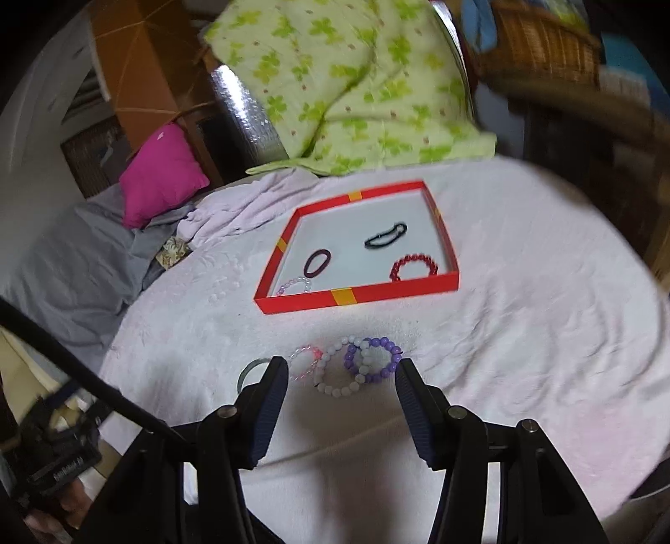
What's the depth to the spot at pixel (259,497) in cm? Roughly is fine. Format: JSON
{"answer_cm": 19}
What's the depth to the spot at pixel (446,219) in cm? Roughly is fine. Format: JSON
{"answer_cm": 39}
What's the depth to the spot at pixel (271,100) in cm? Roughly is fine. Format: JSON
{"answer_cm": 77}
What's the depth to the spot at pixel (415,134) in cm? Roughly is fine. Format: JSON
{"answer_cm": 68}
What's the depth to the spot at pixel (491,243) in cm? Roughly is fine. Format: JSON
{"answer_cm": 33}
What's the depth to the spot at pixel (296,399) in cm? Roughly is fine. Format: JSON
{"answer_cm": 25}
